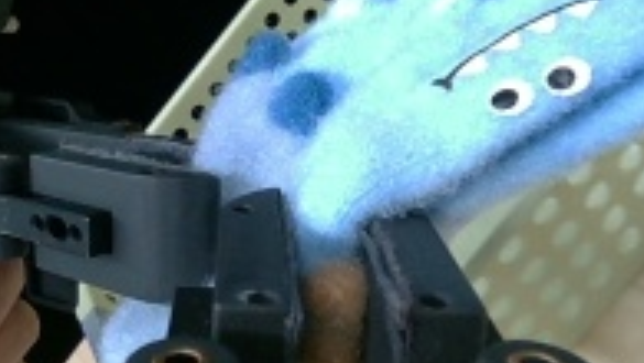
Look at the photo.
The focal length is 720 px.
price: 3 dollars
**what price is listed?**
the listed price is 3 dollars.

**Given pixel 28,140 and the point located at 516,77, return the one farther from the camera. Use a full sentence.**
Of pixel 28,140 and the point located at 516,77, the one sitting further away is pixel 28,140.

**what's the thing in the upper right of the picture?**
it's a fuzzy light blue fabric item, maybe a plush or a sock, with eyes and a toothy mouth.

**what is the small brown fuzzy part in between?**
it's between the two black gripper jaws, just under the blue fabric.

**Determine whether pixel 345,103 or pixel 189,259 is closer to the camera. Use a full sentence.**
Comparing pixel 345,103 and pixel 189,259, the smaller distance from the camera belongs to pixel 345,103.

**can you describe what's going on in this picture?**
a black gripper is closed around part of a fuzzy blue item with a cartoon face on it. behind it there's a pale surface full of holes, and the top left corner is very dark.

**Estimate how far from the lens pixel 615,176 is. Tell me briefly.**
The picture puts pixel 615,176 at a depth of 22.5 cm.

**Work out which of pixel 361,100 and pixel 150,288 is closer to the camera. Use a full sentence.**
Of pixel 361,100 and pixel 150,288, the camera is closer to pixel 361,100.

